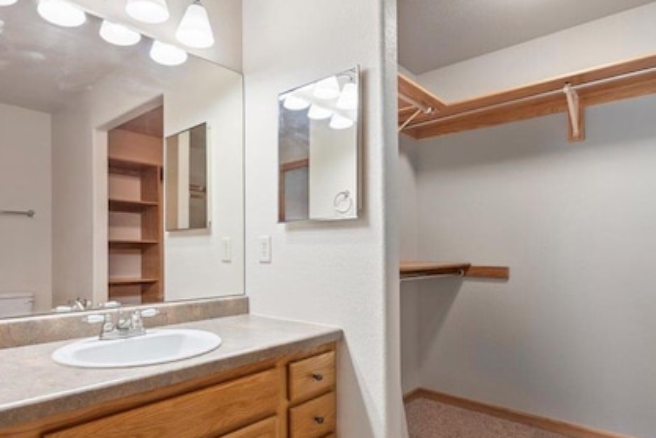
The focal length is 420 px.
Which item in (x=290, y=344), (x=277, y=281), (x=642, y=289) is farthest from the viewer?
(x=642, y=289)

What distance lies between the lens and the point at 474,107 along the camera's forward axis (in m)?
2.77

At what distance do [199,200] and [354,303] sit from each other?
35.7 inches

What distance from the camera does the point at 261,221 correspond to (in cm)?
193

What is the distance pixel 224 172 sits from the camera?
203 cm

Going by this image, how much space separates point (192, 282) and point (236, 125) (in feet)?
2.59

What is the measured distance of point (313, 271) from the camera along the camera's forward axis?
5.69ft

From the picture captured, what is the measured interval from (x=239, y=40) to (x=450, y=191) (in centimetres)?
180

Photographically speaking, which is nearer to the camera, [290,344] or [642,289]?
[290,344]

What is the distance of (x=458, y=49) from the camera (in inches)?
118

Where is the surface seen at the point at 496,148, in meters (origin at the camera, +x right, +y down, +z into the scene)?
(1.08, -0.44, 3.01)

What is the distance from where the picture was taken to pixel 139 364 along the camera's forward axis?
3.36ft

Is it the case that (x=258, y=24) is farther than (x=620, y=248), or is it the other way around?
(x=620, y=248)

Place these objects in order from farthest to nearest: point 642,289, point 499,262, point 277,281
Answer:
point 499,262 → point 642,289 → point 277,281

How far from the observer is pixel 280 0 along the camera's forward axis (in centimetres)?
197

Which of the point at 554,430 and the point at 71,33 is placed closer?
the point at 71,33

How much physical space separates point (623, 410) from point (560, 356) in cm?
39

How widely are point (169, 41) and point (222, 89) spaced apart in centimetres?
31

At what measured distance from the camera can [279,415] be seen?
4.45 ft

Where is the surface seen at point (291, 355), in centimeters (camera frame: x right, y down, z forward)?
(-13, 48, 142)

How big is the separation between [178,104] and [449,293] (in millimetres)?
2229

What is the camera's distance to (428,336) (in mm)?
3175

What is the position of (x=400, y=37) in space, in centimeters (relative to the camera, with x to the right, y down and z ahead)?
(41, -109, 278)
